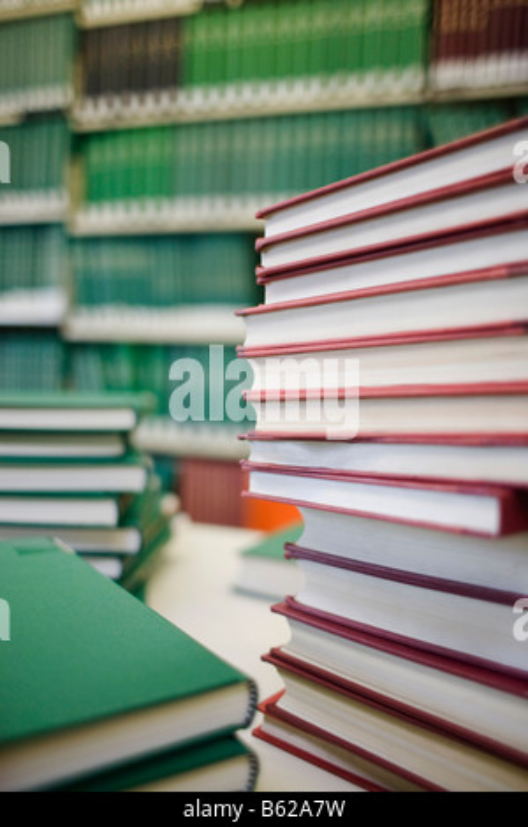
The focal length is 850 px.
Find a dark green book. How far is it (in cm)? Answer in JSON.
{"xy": [270, 565], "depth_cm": 102.5}
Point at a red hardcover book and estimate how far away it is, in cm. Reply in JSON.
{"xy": [328, 752], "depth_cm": 69.0}
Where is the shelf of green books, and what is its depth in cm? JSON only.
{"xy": [236, 104], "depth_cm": 198.2}
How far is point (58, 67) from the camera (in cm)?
213.5
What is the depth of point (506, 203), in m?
0.611
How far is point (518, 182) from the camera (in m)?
0.603
